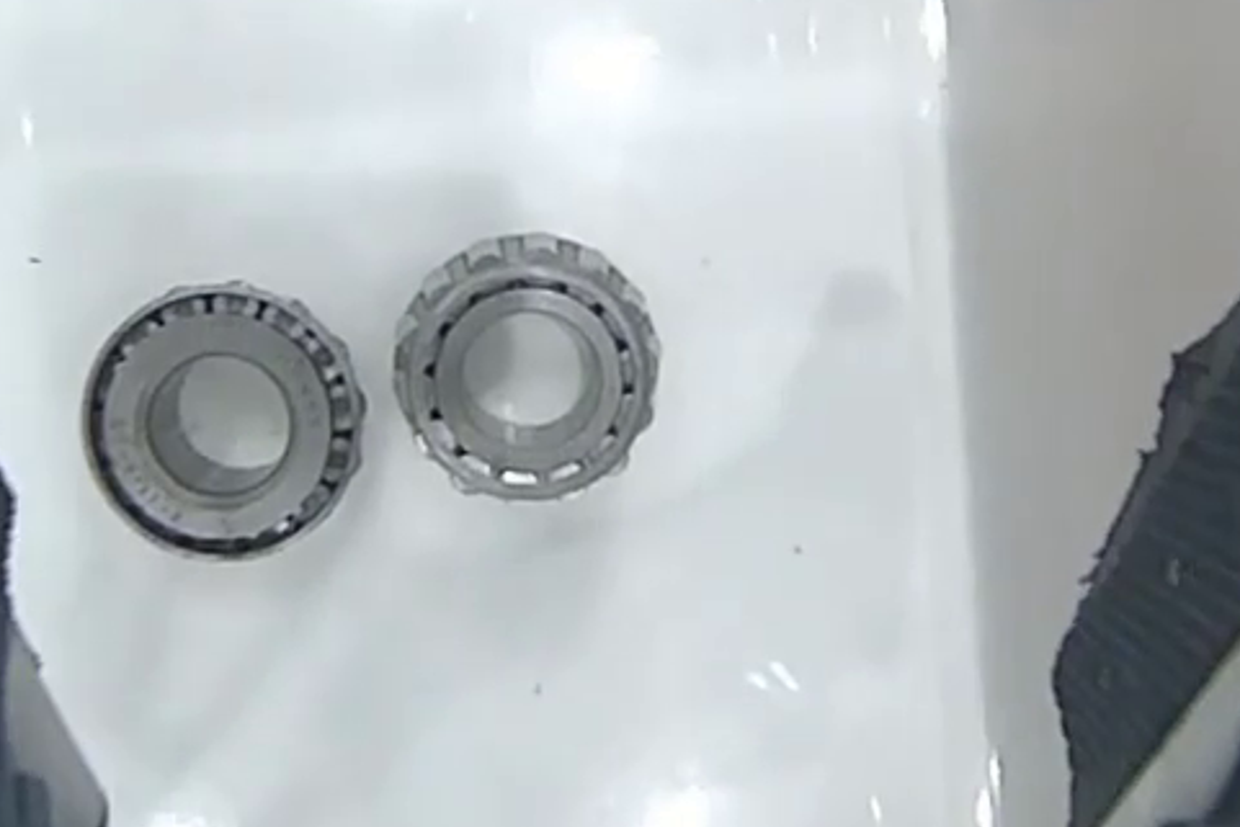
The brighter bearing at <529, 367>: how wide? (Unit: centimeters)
3.6 centimeters.
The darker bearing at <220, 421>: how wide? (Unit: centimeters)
3.7 centimeters.
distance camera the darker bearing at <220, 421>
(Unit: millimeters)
177 millimeters.
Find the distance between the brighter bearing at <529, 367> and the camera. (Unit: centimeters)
17.7 centimeters.
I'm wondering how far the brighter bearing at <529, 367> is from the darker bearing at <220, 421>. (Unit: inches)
1.8 inches.
